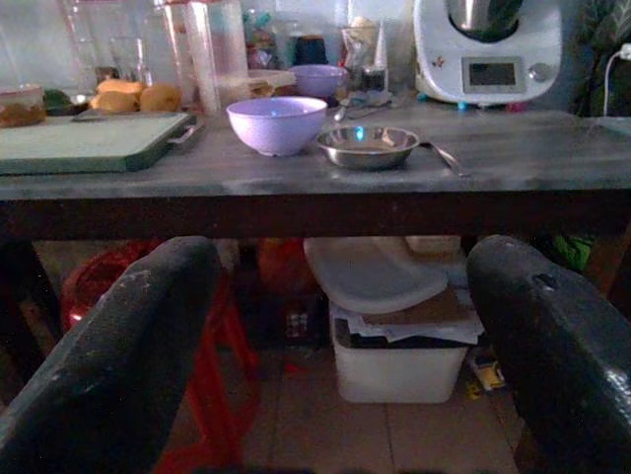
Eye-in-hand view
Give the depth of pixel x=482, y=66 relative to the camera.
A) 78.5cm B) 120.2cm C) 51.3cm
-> A
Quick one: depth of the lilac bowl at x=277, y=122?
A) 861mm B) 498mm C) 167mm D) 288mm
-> B
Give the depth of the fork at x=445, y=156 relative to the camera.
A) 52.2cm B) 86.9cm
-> A
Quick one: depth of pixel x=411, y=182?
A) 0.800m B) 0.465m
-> B
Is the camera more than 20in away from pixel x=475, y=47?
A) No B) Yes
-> B
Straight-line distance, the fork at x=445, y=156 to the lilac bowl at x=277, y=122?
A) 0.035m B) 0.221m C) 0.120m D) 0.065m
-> B
